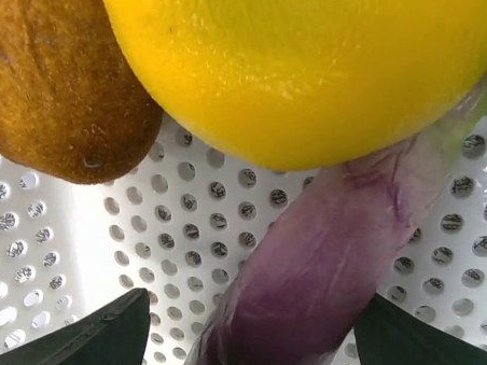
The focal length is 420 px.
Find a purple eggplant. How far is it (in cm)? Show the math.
Pixel: (272, 336)
Opposite edges: (283, 212), (382, 276)
Apparent size = √((382 − 283)² + (276 − 212)²) = 118 px
Physical size ≈ 3.0 cm
Depth = focal length × physical size / apparent size = 420 × 3.0 / 118 = 10.7 cm
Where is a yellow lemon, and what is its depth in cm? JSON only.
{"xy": [293, 74], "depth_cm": 6.5}
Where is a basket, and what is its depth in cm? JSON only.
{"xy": [18, 250], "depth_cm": 14.9}
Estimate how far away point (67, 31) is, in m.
0.09
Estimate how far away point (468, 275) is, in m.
0.13
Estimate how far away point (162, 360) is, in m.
0.20
